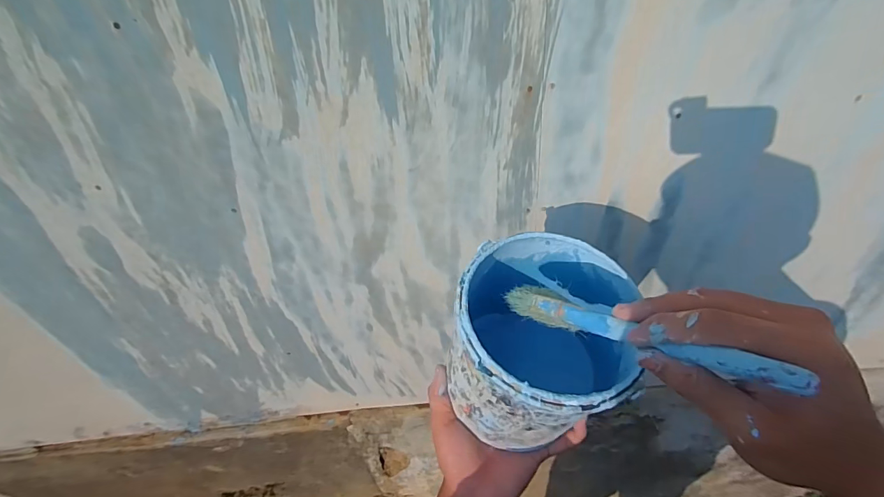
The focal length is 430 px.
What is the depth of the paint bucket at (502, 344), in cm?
38.5
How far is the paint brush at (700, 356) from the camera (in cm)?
26.8
